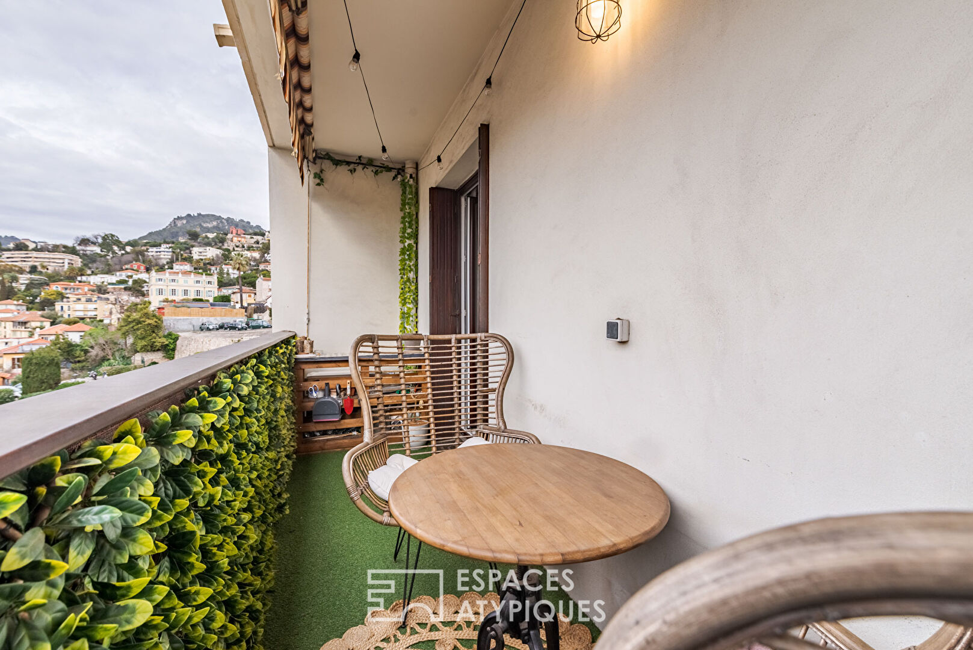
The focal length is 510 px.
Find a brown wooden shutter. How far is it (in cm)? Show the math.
Position in the image: (482, 236)
Endpoints: (481, 331), (485, 124)
Size in pixels = √((485 - 481)² + (331 - 124)²) = 207 px
Actual size ≈ 102.7 cm
Distance = focal length · actual size / size in pixels = 510 · 102.7 / 207 = 253.0 cm
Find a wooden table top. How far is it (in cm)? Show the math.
Position in the image: (528, 504)
Endpoints: (388, 498), (668, 510)
Size in pixels = √((668 - 388)² + (510 - 498)²) = 280 px
Actual size ≈ 72.8 cm
Distance = focal length · actual size / size in pixels = 510 · 72.8 / 280 = 132.6 cm
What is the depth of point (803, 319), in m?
1.212
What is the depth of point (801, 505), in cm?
121.2
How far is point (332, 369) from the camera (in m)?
3.326
